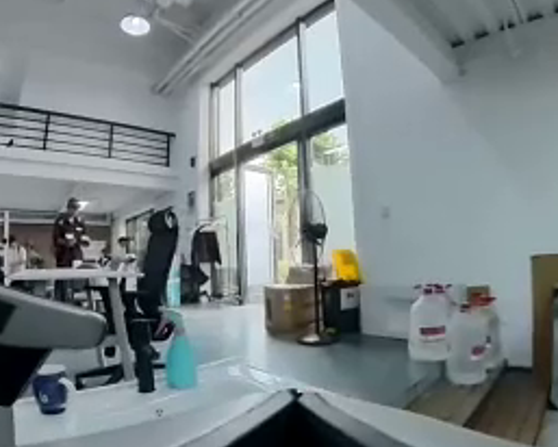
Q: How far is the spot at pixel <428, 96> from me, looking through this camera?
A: 2.86 m
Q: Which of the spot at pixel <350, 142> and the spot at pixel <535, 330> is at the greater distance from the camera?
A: The spot at pixel <350, 142>
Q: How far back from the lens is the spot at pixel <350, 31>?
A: 3.58 m
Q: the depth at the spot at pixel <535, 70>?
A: 2.13 m
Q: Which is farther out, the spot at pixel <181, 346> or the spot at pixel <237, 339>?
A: The spot at pixel <237, 339>
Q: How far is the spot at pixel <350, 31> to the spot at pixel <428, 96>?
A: 1.42 m
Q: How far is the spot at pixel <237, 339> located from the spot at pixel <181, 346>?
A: 2.52 m
